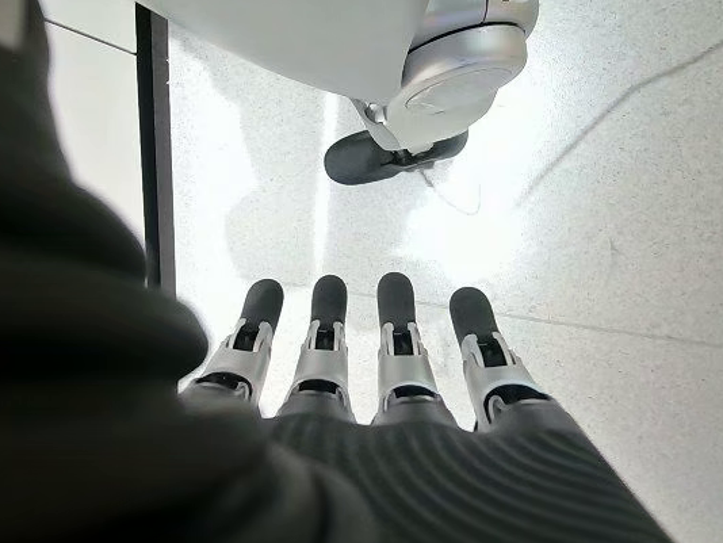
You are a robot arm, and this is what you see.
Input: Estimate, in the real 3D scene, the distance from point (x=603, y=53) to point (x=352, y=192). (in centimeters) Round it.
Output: 32 cm.
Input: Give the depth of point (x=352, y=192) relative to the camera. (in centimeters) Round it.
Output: 57 cm.
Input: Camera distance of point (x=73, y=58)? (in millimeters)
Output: 398 mm.
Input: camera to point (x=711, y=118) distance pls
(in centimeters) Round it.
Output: 48 cm.
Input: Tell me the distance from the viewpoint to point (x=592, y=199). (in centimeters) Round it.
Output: 53 cm.
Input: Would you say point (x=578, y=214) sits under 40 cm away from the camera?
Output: No.
